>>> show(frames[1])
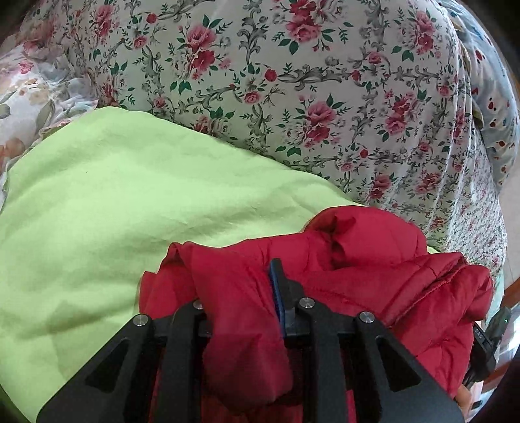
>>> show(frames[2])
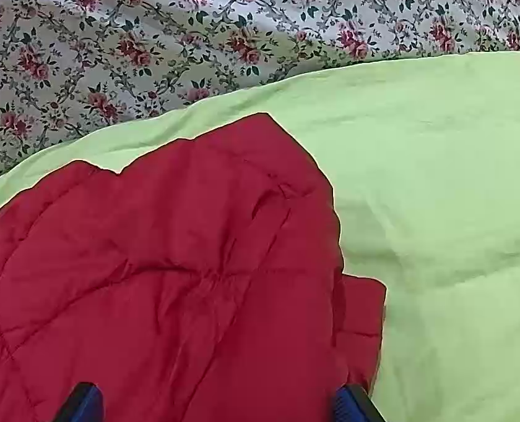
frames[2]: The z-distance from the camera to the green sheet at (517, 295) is 21.7 centimetres.
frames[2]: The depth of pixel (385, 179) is 33.6 centimetres.
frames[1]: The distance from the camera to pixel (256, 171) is 20.8 centimetres.
